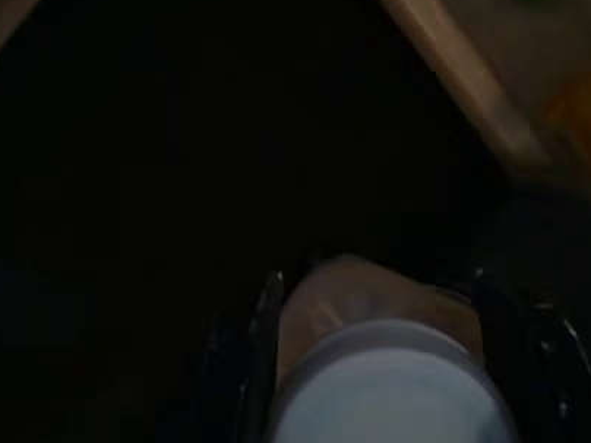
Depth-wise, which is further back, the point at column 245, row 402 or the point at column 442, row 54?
the point at column 442, row 54
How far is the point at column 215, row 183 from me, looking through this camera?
about 272 millimetres
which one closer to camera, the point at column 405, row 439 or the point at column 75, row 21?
the point at column 405, row 439
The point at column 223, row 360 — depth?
about 81 millimetres
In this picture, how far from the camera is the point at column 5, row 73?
about 251 millimetres
